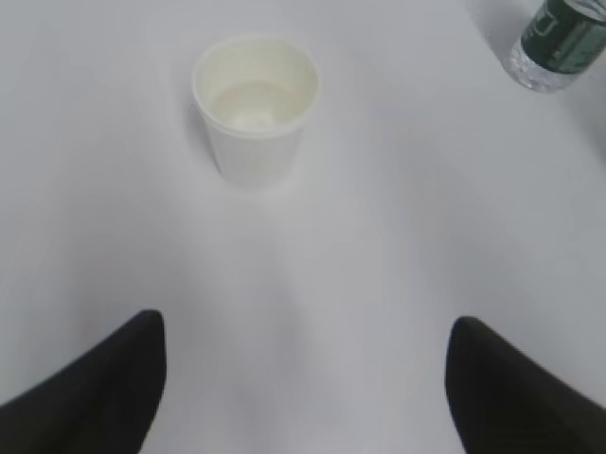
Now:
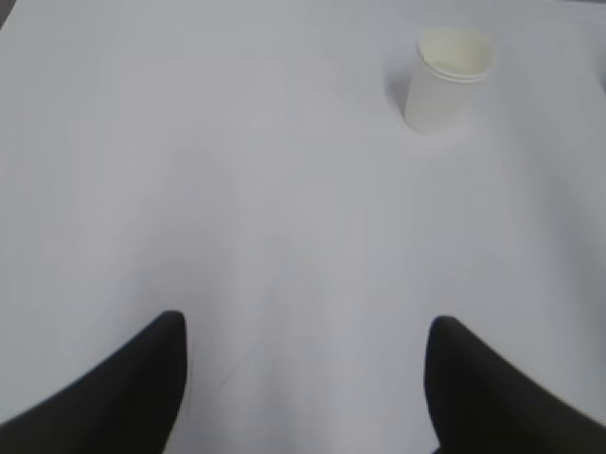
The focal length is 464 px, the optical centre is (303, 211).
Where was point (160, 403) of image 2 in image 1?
on the gripper
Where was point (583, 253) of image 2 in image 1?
[507, 329]
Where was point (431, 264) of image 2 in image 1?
[304, 434]
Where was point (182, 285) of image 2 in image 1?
out of view
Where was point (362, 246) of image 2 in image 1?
[193, 442]
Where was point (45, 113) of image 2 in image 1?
out of view
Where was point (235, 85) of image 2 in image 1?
out of view
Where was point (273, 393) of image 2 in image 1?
out of view
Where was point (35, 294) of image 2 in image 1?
out of view
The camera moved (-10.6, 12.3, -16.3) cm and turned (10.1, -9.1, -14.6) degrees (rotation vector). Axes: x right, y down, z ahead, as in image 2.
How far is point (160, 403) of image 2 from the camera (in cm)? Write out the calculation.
Match in image 1: it moves with the camera, so can't triangulate
Depth by eye ≈ 10.0 cm
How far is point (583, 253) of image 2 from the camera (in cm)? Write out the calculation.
Match in image 1: (507, 329)
Lens distortion: small
Without the rotation = (507, 329) rotated by (-10.1, 9.1, 14.6) degrees = (567, 503)
Parallax in y = 503 - 253 = 250 px
Pixels from centre = 503 - 211 = 292 px
Depth = (focal length * move down - pixels from centre * move ahead) / parallax = (464 * 12.3 - 292 * (-16.3)) / 250 = (5707.2 - (-4759.6)) / 250 = 10466.8 / 250 = 41.9 cm
